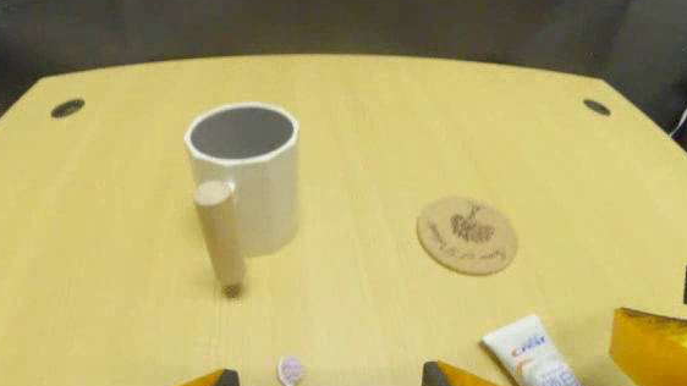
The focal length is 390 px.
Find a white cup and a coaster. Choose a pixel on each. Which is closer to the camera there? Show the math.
White cup: at (241, 136), depth ≈ 32.7 cm
Coaster: at (463, 230), depth ≈ 37.1 cm
Compare the depths: 32.7 < 37.1
Closer to the camera: white cup
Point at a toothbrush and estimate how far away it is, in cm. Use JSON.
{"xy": [290, 368], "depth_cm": 25.9}
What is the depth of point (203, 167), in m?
0.263
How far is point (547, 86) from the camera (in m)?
0.618
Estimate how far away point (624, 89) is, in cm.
64.3
